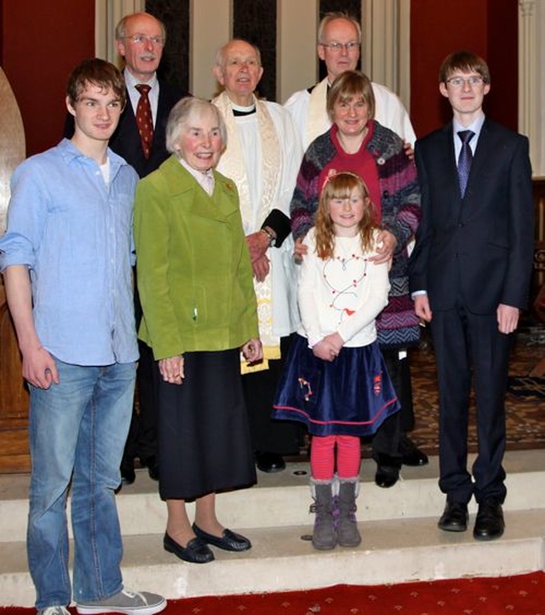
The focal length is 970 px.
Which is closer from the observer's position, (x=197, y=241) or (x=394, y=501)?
(x=197, y=241)

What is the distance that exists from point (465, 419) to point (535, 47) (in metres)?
5.07

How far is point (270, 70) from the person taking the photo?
812 centimetres

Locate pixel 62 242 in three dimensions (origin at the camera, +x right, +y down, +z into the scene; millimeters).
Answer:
(-587, -181, 2709)

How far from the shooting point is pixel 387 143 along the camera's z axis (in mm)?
3494

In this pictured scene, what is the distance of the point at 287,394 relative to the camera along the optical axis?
336 centimetres

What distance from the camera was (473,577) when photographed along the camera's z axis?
134 inches

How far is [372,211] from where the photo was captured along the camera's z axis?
3.36 metres

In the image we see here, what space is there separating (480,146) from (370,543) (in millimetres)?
1438

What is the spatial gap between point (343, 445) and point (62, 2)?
5456 mm

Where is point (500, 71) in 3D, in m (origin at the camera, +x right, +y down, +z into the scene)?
(1.88, -1.95, 8.00)

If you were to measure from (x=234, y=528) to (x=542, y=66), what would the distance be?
17.6 feet

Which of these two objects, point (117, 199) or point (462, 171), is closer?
point (117, 199)

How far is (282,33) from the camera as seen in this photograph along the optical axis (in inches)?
320

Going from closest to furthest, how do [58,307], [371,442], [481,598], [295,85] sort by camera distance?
1. [58,307]
2. [481,598]
3. [371,442]
4. [295,85]

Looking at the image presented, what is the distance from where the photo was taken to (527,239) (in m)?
3.25

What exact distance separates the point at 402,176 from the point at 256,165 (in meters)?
0.60

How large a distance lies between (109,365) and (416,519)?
1498mm

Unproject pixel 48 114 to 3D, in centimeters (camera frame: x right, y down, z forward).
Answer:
(-175, -150, 756)

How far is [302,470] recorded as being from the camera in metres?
3.87

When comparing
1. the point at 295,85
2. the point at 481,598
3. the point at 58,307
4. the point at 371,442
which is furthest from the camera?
the point at 295,85

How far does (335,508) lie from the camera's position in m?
3.40
